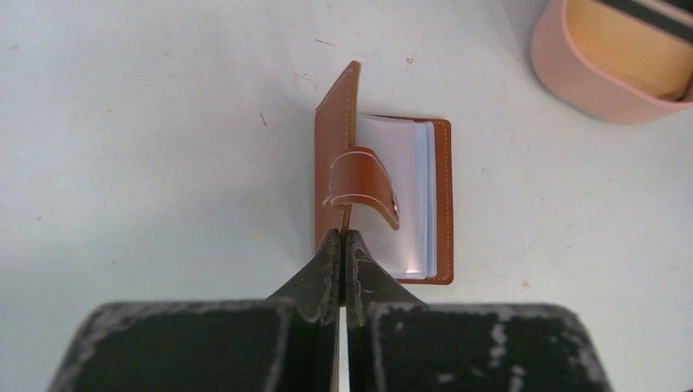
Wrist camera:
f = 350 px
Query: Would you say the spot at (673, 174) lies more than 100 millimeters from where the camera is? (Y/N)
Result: Y
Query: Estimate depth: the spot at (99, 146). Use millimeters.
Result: 225 millimeters
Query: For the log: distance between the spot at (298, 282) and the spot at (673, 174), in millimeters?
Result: 263 millimeters
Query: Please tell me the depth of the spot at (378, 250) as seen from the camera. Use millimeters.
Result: 213 millimeters
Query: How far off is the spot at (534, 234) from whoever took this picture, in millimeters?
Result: 219 millimeters
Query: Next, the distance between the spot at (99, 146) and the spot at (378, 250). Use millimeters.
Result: 191 millimeters
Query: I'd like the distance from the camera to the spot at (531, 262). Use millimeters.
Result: 217 millimeters
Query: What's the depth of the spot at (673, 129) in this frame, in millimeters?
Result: 229 millimeters
